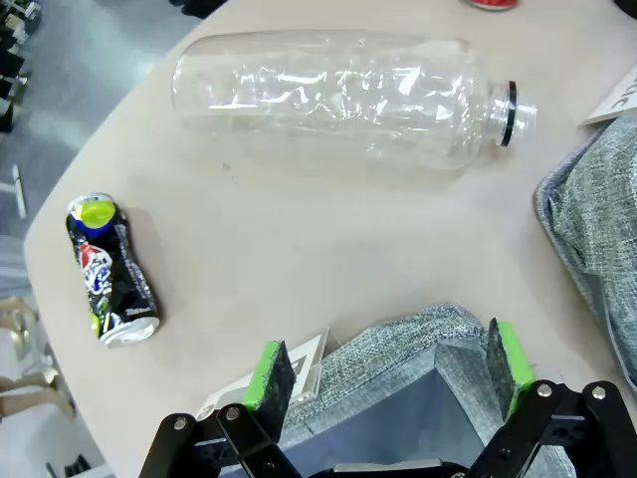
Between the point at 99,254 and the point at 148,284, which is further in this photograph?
the point at 148,284

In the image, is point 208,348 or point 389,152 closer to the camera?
point 389,152

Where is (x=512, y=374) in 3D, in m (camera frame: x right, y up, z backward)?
(0.060, -0.041, -0.096)

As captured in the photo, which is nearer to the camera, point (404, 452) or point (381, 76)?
point (381, 76)

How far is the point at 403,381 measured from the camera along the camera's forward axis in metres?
0.223

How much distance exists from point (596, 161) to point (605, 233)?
1.51 inches

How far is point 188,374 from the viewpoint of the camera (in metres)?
0.277

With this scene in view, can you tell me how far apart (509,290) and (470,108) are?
120 mm

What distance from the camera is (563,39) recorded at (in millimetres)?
210

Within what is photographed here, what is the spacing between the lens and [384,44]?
17.5 centimetres

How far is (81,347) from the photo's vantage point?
321 mm

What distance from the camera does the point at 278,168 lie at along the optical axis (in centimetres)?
26.9

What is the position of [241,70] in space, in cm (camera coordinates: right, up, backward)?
(-4.7, 10.5, -19.8)

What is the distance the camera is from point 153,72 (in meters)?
0.325

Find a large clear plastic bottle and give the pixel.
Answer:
[338,95]

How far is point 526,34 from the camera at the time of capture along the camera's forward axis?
0.721 ft

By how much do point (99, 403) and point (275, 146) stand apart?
320 mm

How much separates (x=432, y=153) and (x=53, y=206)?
16.65 inches

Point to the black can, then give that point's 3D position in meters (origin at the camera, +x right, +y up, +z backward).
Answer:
(110,272), at (-0.169, -0.023, -0.260)
